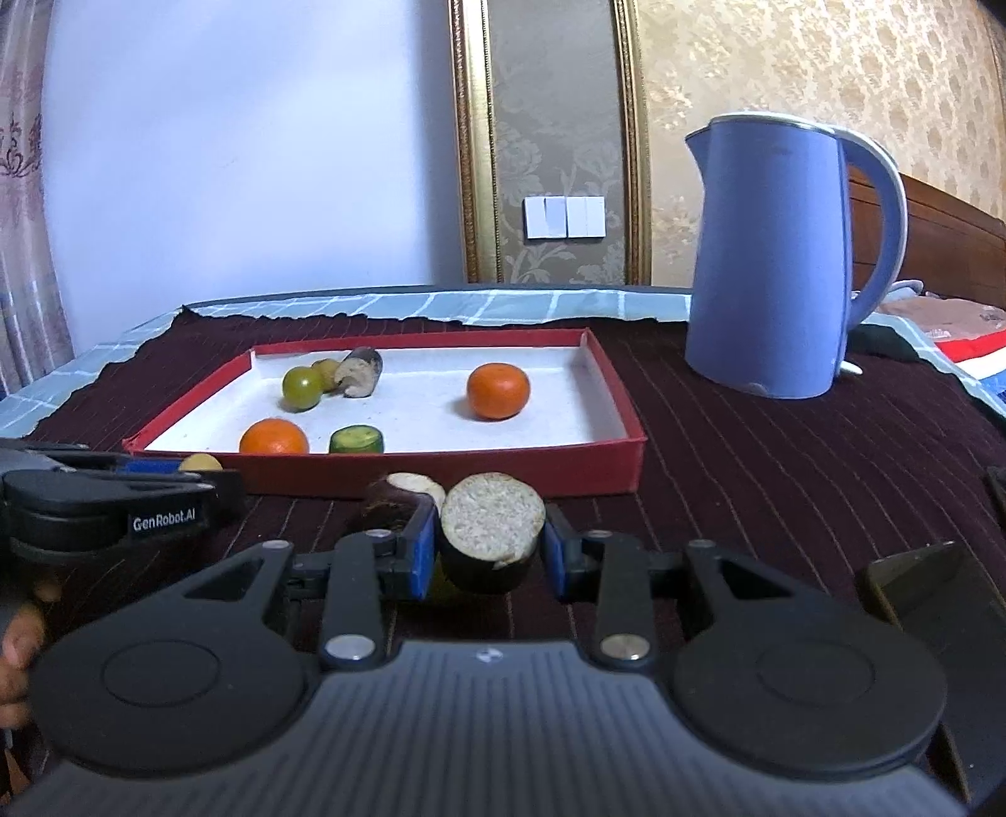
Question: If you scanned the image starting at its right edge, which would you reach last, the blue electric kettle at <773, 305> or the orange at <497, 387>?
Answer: the orange

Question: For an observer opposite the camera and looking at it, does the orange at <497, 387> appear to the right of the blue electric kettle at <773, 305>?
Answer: yes

